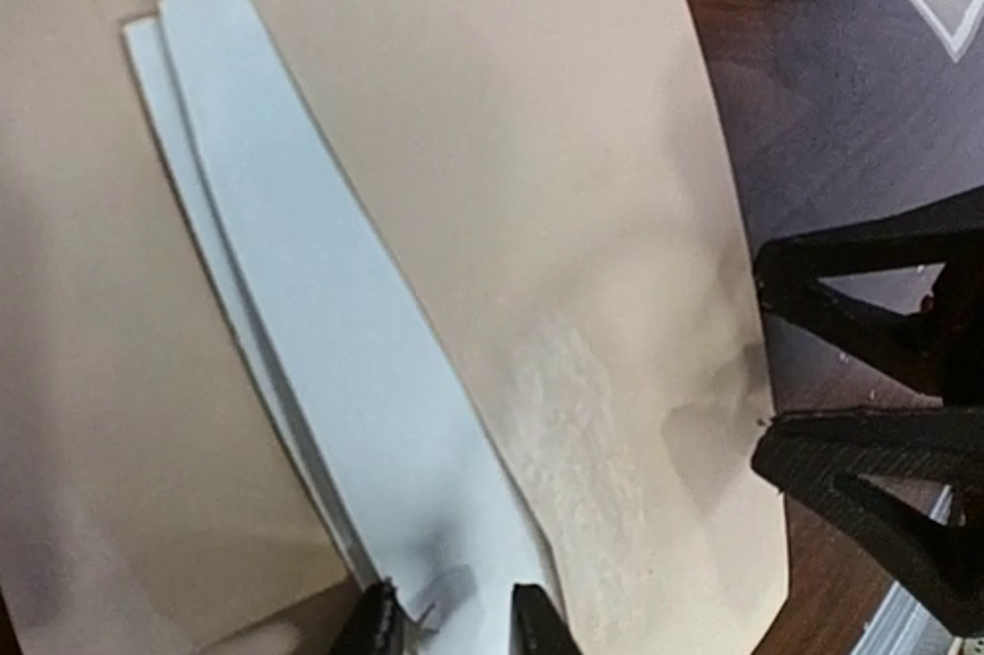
Question: To get the tool pointing straight at the envelope @ (478, 20), which way do I go and by how much?
a: 0.3cm right; 8.1cm down
b: 0.3cm right; 8.1cm up
Answer: b

Question: Teleop check — nudging the hand 9cm forward, would it still be short of the envelope @ (478, 20)?
a: No
b: Yes
Answer: a

